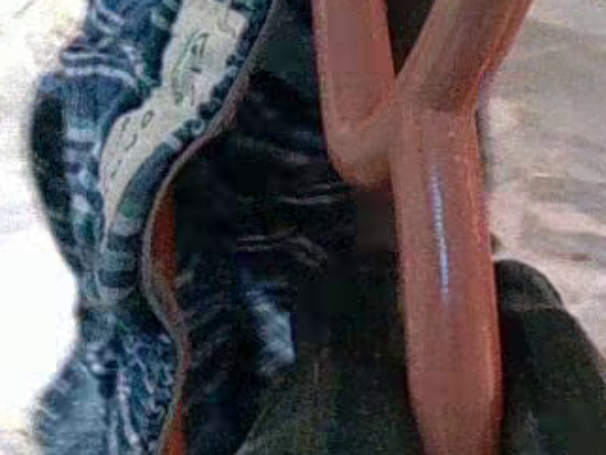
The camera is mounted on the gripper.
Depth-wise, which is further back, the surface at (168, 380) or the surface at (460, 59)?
surface at (168, 380)

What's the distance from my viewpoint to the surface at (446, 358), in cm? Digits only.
6

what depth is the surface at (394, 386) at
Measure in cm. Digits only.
6

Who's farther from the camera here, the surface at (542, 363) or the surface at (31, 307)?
surface at (31, 307)

